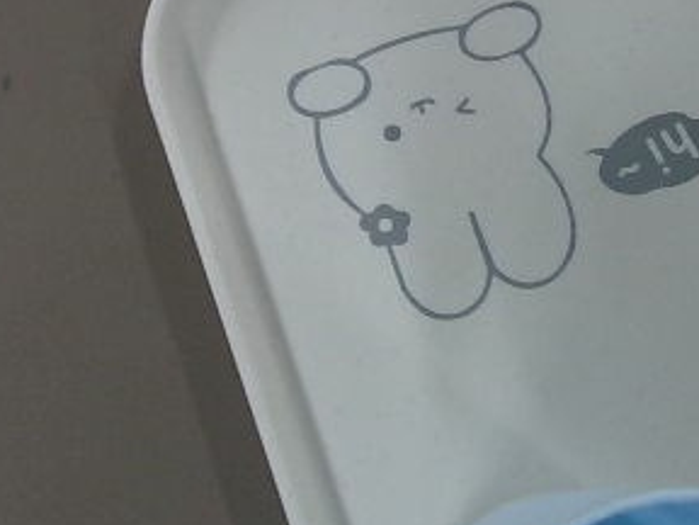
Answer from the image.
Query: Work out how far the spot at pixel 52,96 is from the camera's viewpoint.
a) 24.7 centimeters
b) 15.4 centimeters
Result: a) 24.7 centimeters
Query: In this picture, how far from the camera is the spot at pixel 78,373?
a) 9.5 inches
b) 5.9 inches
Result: a) 9.5 inches
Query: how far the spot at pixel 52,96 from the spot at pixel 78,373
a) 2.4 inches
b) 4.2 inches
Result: a) 2.4 inches
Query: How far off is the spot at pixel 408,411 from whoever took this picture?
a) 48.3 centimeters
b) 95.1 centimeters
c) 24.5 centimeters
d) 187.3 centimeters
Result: c) 24.5 centimeters
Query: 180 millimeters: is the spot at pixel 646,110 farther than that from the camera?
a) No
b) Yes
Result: b) Yes
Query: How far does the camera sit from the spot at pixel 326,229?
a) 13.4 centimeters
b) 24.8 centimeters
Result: b) 24.8 centimeters
